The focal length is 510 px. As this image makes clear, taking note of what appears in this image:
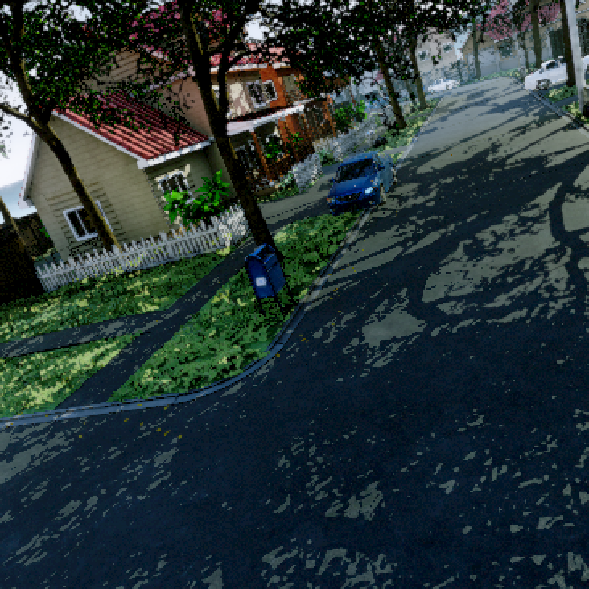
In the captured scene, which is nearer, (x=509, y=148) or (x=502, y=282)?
(x=502, y=282)

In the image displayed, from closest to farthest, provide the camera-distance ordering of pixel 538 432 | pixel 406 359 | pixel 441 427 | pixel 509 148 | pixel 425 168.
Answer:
pixel 538 432
pixel 441 427
pixel 406 359
pixel 509 148
pixel 425 168

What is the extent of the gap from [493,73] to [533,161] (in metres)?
55.0

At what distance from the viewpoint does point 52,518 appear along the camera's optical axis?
21.0ft

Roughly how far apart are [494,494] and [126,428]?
18.2ft

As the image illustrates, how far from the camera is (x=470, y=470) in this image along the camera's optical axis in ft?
15.4

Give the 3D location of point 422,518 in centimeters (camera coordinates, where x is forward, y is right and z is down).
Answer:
(439, 111, 193)

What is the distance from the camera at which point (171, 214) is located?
696 inches

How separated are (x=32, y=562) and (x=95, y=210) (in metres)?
15.1

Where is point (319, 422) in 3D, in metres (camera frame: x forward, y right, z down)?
(6.27, 0.32, 1.55)

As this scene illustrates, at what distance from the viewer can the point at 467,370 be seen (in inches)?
242

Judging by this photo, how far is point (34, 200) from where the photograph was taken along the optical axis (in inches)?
907

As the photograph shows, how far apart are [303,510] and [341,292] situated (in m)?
5.65

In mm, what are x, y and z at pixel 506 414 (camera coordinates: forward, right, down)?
(5208, 2202, 1239)

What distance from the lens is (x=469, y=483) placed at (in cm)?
455

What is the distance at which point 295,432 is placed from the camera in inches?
247

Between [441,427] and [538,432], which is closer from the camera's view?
[538,432]

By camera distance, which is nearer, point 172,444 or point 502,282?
point 172,444

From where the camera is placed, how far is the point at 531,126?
66.1 ft

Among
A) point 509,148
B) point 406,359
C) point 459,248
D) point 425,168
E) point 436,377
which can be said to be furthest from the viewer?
point 425,168

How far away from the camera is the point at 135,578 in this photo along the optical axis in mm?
4985

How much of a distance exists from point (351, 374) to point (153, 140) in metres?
17.7

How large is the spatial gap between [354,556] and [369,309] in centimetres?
504
